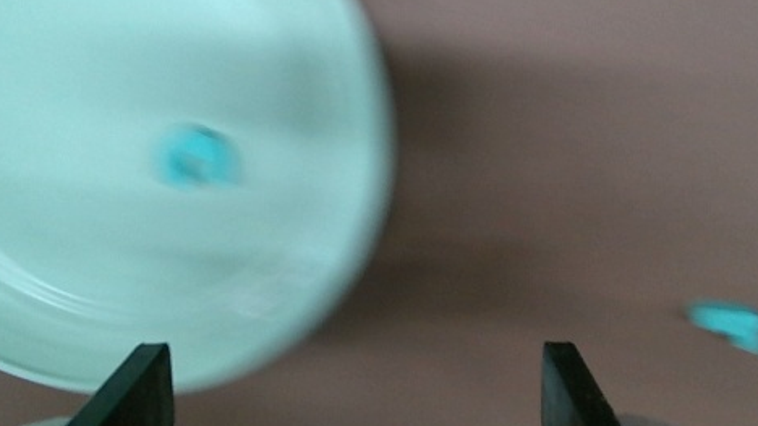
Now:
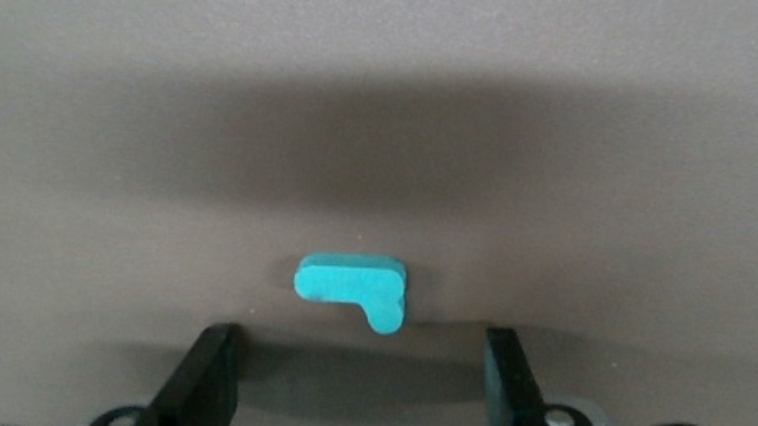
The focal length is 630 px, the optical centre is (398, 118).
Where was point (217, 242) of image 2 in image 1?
[656, 294]
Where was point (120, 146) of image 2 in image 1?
[608, 237]
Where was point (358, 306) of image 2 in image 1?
[733, 335]
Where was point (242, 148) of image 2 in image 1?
[681, 241]
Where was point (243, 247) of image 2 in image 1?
[671, 298]
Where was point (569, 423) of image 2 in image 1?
on the gripper
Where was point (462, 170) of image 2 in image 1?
out of view
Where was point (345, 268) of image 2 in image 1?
[741, 315]
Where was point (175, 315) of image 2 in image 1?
[621, 336]
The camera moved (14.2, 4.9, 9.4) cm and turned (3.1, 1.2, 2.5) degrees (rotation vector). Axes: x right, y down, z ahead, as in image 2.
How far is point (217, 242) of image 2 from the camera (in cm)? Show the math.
In image 1: (656, 294)
Lens distortion: small
Corrected for the turn = (656, 294) rotated by (-3.1, -1.2, -2.5) degrees = (653, 318)
Disparity in x = 653 − 217 = 436 px
Pixels from centre = 653 − 398 = 255 px
Depth = (focal length × move right − pixels from centre × move ahead) / disparity = (630 × 14.2 − 255 × 9.4) / 436 = (8946 − 2397) / 436 = 6549 / 436 = 15.0 cm
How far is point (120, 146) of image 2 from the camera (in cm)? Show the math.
In image 1: (608, 237)
Lens distortion: small
Corrected for the turn = (608, 237) rotated by (-3.1, -1.2, -2.5) degrees = (601, 263)
Disparity in x = 601 − 120 = 481 px
Pixels from centre = 601 − 398 = 203 px
Depth = (focal length × move right − pixels from centre × move ahead) / disparity = (630 × 14.2 − 203 × 9.4) / 481 = (8946 − 1908.2) / 481 = 7037.8 / 481 = 14.6 cm
